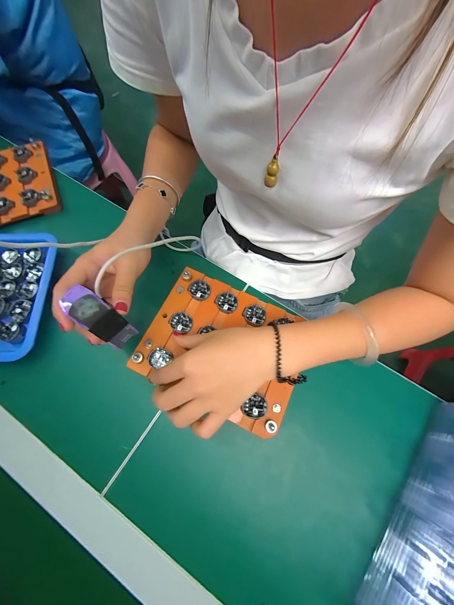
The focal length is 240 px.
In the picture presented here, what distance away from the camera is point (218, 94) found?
7.25 inches

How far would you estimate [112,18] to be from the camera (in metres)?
0.21

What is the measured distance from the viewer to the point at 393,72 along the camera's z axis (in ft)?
0.43

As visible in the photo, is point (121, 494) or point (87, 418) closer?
point (121, 494)

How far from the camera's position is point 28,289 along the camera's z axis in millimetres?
322

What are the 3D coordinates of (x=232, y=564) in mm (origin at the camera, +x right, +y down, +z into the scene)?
(5, 260, 240)

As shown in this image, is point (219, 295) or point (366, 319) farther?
point (219, 295)

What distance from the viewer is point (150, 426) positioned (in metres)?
0.28

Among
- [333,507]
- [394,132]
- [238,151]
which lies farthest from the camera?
[333,507]

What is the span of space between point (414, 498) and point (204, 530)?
8.61 inches

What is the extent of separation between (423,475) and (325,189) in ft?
1.00

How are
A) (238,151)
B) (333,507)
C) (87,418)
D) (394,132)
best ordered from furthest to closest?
(87,418) → (333,507) → (238,151) → (394,132)

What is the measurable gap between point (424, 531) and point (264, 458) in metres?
0.15

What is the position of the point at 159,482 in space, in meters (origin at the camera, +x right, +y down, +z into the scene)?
(-0.074, 0.200, 0.268)

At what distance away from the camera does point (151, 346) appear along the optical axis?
29.6 cm

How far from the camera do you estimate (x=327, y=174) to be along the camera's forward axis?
18.7 cm

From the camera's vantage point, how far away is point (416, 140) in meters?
0.15

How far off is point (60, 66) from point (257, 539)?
94.2 cm

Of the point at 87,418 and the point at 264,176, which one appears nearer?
the point at 264,176

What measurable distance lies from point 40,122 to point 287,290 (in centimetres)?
72.8

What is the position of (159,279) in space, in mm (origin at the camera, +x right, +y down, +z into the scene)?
(-97, -33, 349)

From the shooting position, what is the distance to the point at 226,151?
0.22 m

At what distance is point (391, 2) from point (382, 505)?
39.8 centimetres
